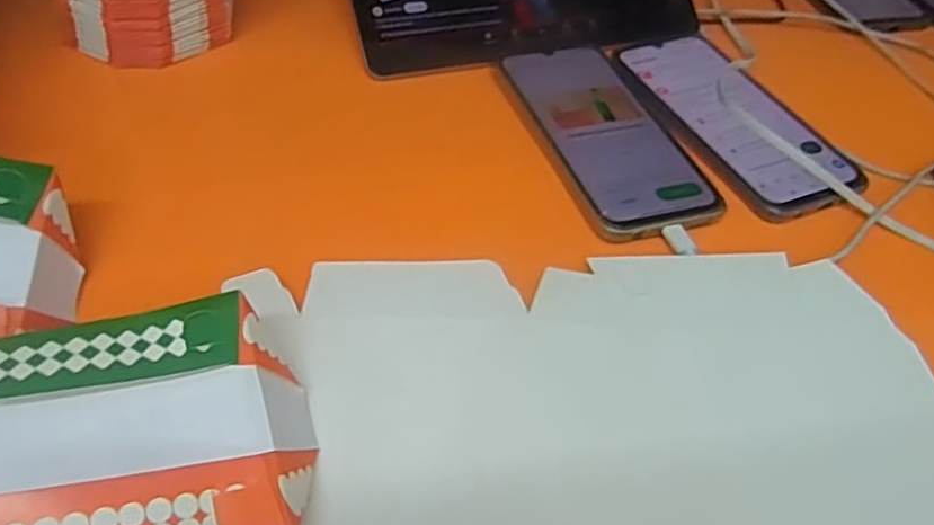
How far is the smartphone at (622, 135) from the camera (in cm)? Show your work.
Edge pixels: (532, 53), (671, 225)
True span across the line of sight ≈ 13.7 cm
Apparent span = √((671 − 532)² + (225 − 53)²) = 221 px
Focal length ≈ 750 px
Depth = focal length × true span / apparent span = 750 × 13.7 / 221 = 46.5 cm
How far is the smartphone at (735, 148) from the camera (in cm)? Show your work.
Edge pixels: (635, 46), (828, 206)
True span across the line of sight ≈ 16.1 cm
Apparent span = √((828 − 635)² + (206 − 46)²) = 251 px
Depth = focal length × true span / apparent span = 750 × 16.1 / 251 = 48.1 cm
